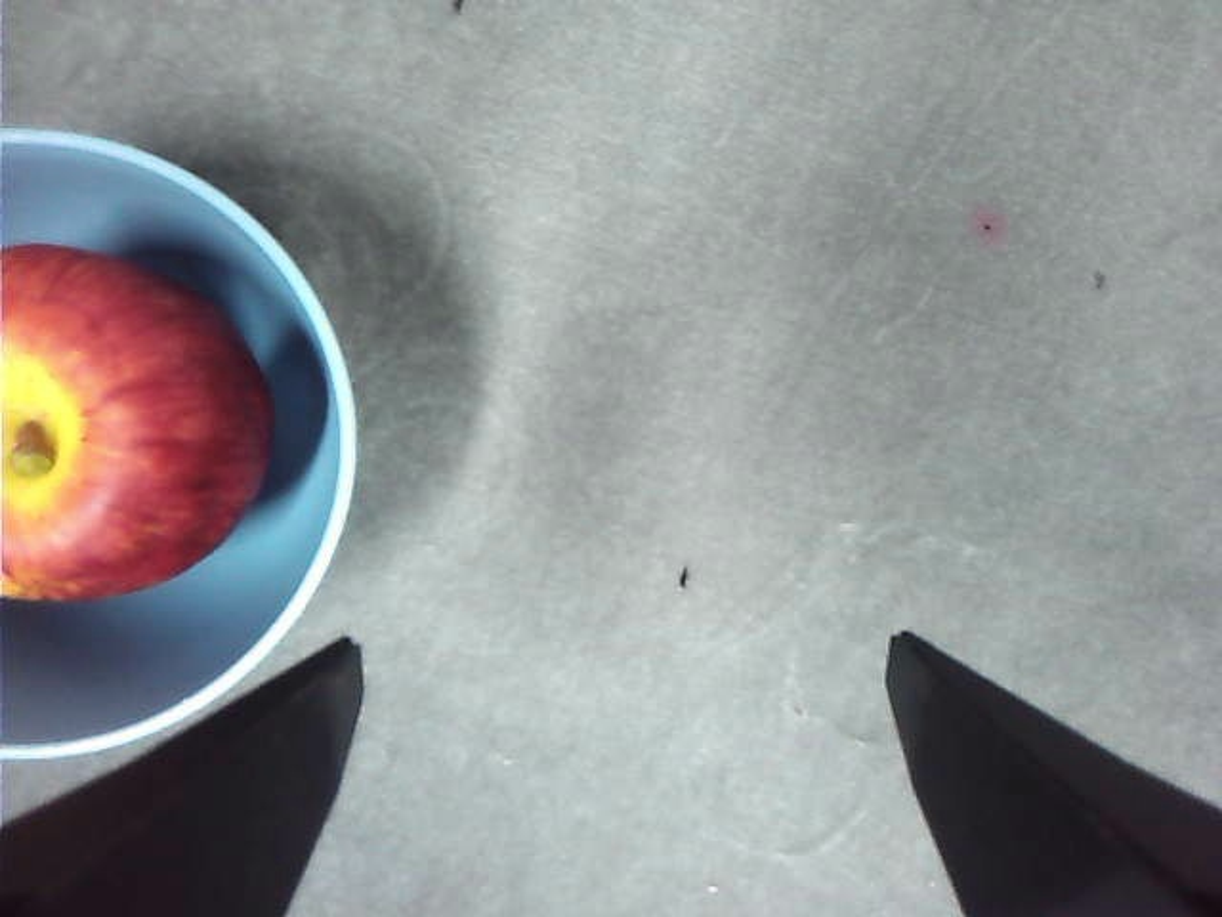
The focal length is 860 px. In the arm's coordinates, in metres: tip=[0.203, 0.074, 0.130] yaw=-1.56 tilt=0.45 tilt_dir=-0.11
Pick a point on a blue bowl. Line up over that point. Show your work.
Blue bowl: pixel (104, 673)
Spot straight below the gripper: (601, 596)
Offset right in the image: about -0.110 m
Offset up in the image: about -0.015 m
Image right, in the arm's axes = (cos(yaw), sin(yaw)) = (cos(-1.56), sin(-1.56)) = (0.011, -1.000)
Image up, in the arm's axes = (-sin(yaw), cos(yaw)) = (1.000, 0.011)
Move = offset right * image right + offset up * image up = -0.110 * (0.011, -1.000) + (-0.015) * (1.000, 0.011) = (-0.016, 0.110) m
Goal = tip + move = (0.203, 0.074) + (-0.016, 0.110) = (0.187, 0.184) m
Distance to move = sqrt((-0.016)^2 + 0.110^2) = 0.111 m
Lined up already (within 0.02 m)? 0.111 >= 0.02, so no
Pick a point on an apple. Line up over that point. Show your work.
Apple: pixel (138, 400)
Spot straight below the gripper: (601, 596)
Offset right in the image: about -0.091 m
Offset up in the image: about 0.042 m
Image right, in the arm's axes = (cos(yaw), sin(yaw)) = (cos(-1.56), sin(-1.56)) = (0.011, -1.000)
Image up, in the arm's axes = (-sin(yaw), cos(yaw)) = (1.000, 0.011)
Move = offset right * image right + offset up * image up = -0.091 * (0.011, -1.000) + 0.042 * (1.000, 0.011) = (0.041, 0.091) m
Goal = tip + move = (0.203, 0.074) + (0.041, 0.091) = (0.244, 0.165) m
Distance to move = sqrt(0.041^2 + 0.091^2) = 0.100 m
Lined up already (within 0.02 m)? 0.100 >= 0.02, so no
